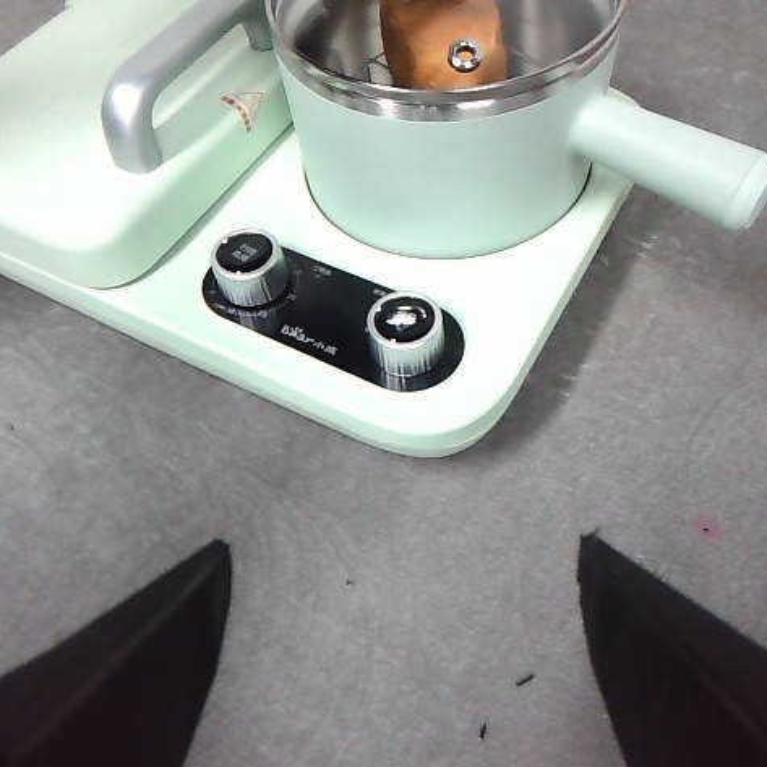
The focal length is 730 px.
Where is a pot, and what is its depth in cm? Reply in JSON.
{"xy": [437, 164], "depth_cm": 31.2}
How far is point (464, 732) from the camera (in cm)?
29.2
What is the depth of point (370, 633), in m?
0.316
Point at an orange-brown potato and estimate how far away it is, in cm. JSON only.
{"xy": [419, 46], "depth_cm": 32.8}
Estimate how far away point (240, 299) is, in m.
0.341
